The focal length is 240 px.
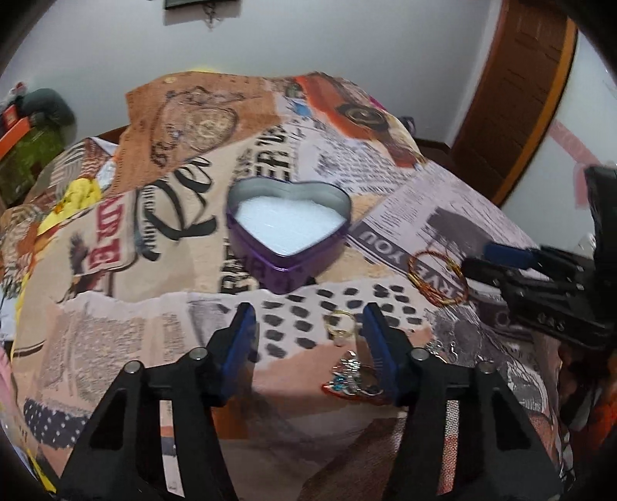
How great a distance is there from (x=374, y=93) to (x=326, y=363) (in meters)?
1.742

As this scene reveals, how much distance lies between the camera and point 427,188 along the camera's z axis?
0.284 metres

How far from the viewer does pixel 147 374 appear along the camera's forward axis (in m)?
0.062

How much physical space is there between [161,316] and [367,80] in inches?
66.97

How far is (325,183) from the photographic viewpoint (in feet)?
0.663

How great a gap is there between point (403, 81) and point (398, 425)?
1881 millimetres

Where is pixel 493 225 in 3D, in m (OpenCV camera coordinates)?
(0.248, -0.031, 0.248)

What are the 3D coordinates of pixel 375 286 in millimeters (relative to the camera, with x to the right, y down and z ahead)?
(48, 28, 166)

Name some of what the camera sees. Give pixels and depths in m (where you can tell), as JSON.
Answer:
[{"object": "gold ring", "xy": [339, 325]}, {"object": "jewelled brooch", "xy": [353, 379], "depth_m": 0.111}, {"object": "purple heart-shaped tin", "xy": [287, 241], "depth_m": 0.160}, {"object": "wooden door", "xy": [517, 96]}]

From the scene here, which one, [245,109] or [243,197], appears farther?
[245,109]

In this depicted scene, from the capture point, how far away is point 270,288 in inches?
6.09

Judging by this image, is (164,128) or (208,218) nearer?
(208,218)

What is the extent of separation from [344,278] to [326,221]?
46 millimetres

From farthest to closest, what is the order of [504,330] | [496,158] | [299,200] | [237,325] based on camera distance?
[496,158] > [299,200] > [504,330] > [237,325]

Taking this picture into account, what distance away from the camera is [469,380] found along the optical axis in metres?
0.058

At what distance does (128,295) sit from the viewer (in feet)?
0.465

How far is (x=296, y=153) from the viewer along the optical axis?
282 millimetres

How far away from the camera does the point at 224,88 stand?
0.472m
